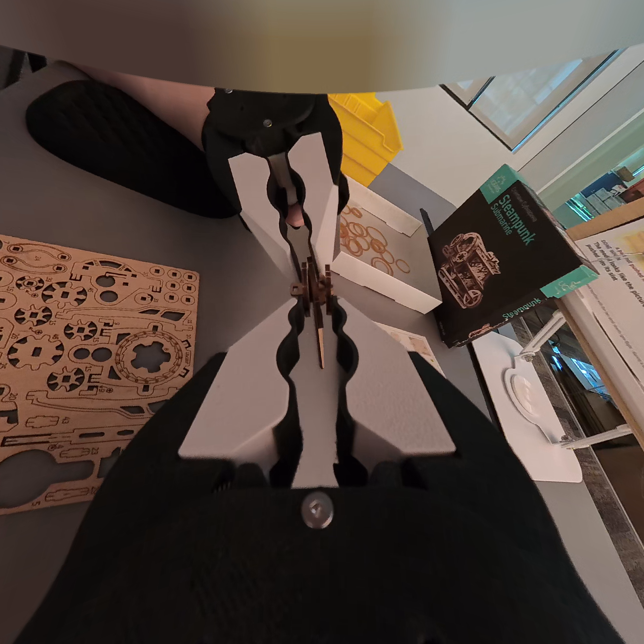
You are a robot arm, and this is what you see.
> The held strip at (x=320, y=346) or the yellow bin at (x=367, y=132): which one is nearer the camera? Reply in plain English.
Between the held strip at (x=320, y=346) and the yellow bin at (x=367, y=132), the lens is nearest to the held strip.
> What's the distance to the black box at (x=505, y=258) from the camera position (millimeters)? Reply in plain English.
The depth of the black box at (x=505, y=258) is 330mm.
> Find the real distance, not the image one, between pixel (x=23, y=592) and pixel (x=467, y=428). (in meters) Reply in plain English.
The vector from pixel (x=23, y=592) to pixel (x=467, y=428) has a length of 0.200m.
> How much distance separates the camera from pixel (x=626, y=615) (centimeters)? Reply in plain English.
Pixel (x=626, y=615) sits 29.9cm from the camera.
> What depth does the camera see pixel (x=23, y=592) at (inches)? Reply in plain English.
Measured from the camera, pixel (x=23, y=592) is 4.7in away.
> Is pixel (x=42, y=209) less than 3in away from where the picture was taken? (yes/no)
No
